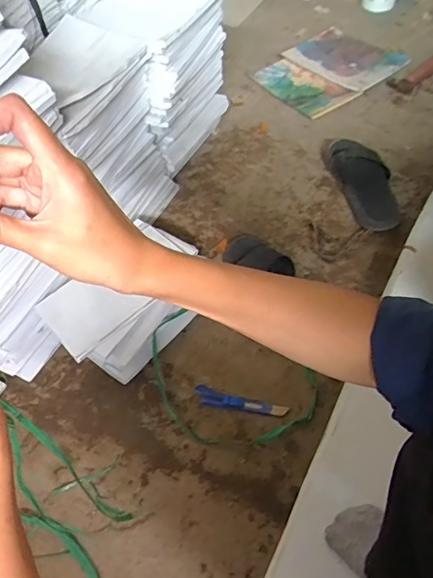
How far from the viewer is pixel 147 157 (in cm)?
99.5

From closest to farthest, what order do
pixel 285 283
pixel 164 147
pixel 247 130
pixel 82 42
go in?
1. pixel 285 283
2. pixel 82 42
3. pixel 164 147
4. pixel 247 130

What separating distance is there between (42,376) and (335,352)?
25.57 inches

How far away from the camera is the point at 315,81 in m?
1.371

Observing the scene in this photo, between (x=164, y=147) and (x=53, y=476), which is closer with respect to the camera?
(x=53, y=476)

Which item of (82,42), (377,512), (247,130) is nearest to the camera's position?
(377,512)

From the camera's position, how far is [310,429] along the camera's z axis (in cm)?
74.7

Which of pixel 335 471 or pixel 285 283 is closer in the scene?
pixel 285 283

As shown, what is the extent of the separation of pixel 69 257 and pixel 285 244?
0.793m

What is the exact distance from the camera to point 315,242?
1.012 meters

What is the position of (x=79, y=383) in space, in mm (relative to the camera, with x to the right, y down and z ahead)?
(-251, 173, 802)

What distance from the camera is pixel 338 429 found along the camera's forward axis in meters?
0.686

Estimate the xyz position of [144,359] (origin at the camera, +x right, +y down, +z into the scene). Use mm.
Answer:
(-128, 125, 783)

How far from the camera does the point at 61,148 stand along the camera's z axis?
0.785 ft

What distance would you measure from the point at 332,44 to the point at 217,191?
75.9cm

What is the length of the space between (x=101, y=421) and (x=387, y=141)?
107.8 cm

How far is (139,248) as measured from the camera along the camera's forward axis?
0.884ft

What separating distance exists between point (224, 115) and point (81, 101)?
1.892 ft

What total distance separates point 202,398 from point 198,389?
1.9cm

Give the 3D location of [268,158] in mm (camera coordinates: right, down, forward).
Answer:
(130, -327, 1180)

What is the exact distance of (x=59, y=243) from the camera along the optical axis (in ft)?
0.822

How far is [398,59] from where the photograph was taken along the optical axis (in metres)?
1.487

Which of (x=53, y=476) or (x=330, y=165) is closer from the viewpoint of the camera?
(x=53, y=476)
